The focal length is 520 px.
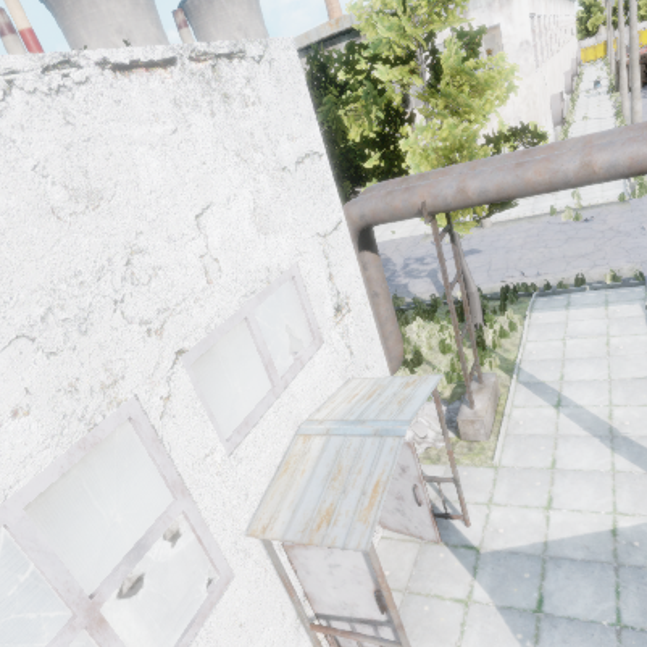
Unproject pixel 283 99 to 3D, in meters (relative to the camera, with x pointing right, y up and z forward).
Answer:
(-0.54, 3.13, 7.56)

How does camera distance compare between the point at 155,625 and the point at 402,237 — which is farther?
the point at 402,237

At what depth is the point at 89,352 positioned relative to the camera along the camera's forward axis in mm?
4489

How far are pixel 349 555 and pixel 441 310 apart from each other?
11.9 m

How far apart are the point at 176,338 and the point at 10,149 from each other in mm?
2099

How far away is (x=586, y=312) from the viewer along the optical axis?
14.1 metres

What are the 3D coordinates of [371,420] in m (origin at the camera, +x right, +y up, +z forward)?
(0.65, -1.30, 6.73)

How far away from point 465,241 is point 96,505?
17941mm

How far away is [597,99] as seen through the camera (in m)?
50.8

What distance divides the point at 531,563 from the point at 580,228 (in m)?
16.2

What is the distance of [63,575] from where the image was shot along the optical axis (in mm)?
4104

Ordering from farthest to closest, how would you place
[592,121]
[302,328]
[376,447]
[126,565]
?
[592,121] > [302,328] > [376,447] > [126,565]

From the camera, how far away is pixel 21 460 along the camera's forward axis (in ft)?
12.8

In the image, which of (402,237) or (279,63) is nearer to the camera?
(279,63)

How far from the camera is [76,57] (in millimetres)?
4716

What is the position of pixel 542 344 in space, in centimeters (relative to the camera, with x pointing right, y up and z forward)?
(581, -58, 1332)

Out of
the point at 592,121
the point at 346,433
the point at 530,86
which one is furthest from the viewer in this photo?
the point at 592,121

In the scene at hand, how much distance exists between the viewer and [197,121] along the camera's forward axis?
5961 mm

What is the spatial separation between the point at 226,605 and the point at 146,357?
2920 mm

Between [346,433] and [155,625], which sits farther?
[155,625]

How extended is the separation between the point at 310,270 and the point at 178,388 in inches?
124

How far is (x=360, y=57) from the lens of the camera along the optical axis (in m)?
13.0

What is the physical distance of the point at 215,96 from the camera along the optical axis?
6273 mm
